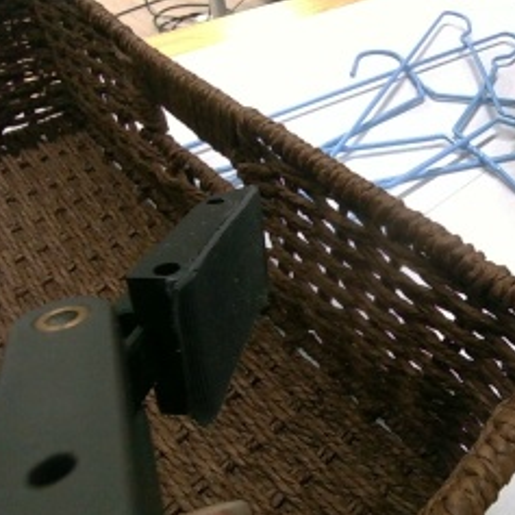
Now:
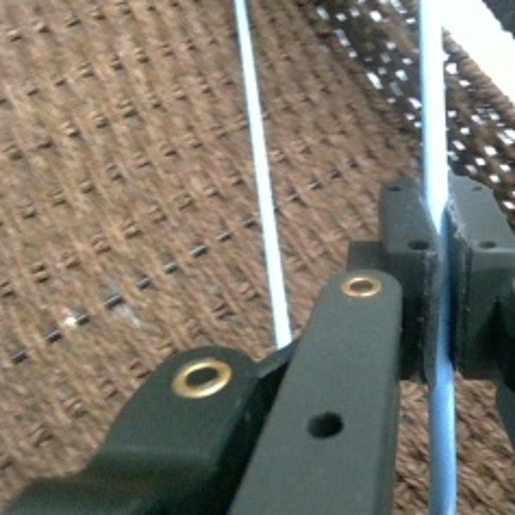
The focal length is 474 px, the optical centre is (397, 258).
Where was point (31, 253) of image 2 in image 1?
out of view
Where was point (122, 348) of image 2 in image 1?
out of view
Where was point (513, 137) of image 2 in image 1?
hidden
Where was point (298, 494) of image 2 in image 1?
out of view
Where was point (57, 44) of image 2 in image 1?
out of view
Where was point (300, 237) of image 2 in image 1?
hidden
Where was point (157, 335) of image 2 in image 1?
out of view
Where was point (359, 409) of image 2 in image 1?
on the gripper
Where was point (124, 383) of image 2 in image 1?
out of view
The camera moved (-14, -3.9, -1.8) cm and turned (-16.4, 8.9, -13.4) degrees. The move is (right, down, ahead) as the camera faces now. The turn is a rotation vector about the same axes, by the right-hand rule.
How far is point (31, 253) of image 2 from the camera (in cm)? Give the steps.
Match in image 1: out of view, so can't triangulate
Depth by eye ≈ 17.2 cm
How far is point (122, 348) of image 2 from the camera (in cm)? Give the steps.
Match in image 1: out of view, so can't triangulate
Depth by eye ≈ 17.0 cm
